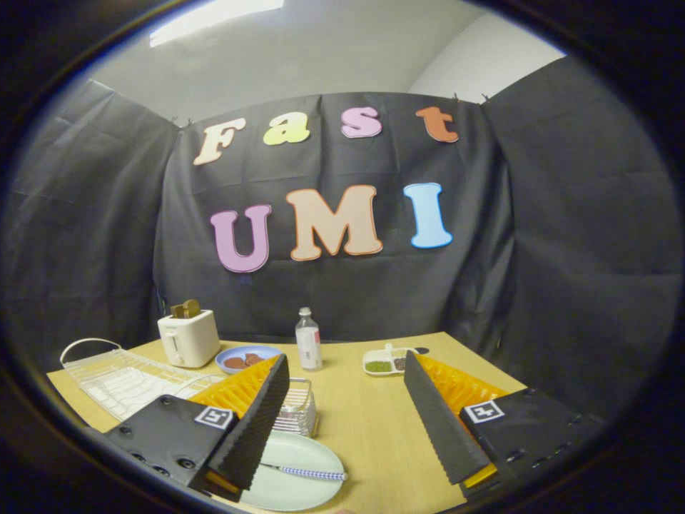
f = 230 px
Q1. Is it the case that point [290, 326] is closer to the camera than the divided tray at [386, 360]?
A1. No.

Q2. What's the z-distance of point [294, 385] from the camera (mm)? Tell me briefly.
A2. 465 mm.

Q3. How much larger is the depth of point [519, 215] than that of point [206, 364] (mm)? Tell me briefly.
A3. Something like 232 mm.

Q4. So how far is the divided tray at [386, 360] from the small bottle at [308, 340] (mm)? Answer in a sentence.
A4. I'd say 212 mm.

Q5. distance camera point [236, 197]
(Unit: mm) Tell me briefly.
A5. 966 mm or so.

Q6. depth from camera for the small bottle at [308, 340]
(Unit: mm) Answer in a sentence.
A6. I'd estimate 554 mm.

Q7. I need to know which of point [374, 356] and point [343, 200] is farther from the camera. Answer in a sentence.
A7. Point [343, 200] sits farther back.

